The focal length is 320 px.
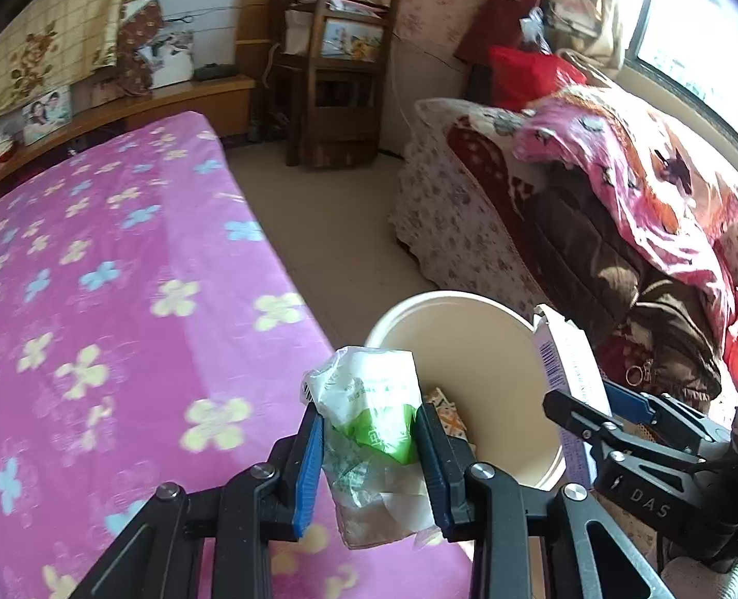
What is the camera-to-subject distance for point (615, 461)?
0.09 metres

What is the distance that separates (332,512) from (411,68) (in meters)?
1.59

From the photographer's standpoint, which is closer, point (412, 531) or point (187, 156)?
point (412, 531)

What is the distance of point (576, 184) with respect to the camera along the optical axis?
424 millimetres

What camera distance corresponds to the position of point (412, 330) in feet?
1.26

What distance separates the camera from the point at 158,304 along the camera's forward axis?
0.20 metres

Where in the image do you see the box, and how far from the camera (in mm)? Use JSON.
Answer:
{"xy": [566, 358], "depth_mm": 164}

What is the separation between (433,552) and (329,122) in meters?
1.35

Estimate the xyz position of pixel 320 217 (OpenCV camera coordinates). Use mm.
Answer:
(-166, -283, 1061)

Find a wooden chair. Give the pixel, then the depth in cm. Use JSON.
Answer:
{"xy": [343, 80], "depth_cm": 112.4}

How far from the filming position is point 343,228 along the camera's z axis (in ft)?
3.42

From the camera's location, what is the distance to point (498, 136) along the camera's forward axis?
547 mm

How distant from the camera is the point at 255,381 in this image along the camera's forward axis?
0.18m

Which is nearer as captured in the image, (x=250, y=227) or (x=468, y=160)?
(x=250, y=227)

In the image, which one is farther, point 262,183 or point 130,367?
point 262,183

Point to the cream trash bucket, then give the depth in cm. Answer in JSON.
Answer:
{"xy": [471, 307], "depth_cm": 38.8}

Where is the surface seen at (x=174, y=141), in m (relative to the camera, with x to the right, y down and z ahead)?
(-0.317, -0.272, 0.406)

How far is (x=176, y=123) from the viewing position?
457 mm

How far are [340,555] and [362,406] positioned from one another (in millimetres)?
93

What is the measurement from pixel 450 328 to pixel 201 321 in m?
0.31
